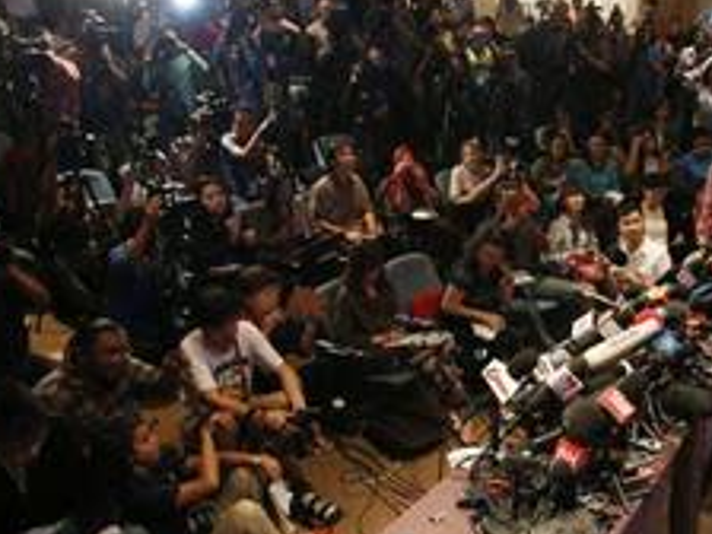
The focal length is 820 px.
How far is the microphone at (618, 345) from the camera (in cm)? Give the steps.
Opposite edges: (577, 370), (662, 321)
Actual size across the line of sight ≈ 28.6 cm
Apparent size = √((662 - 577)² + (370 - 321)²) = 98 px
Depth = focal length × actual size / apparent size = 820 × 28.6 / 98 = 239.3 cm
